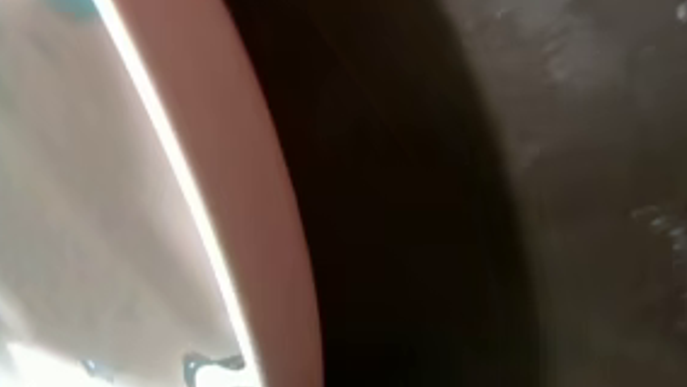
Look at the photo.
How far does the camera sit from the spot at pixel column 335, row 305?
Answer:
Around 3.6 inches.
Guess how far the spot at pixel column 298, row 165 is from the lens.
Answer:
Around 3.4 inches.
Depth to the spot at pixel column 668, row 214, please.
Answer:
Around 2.6 inches.
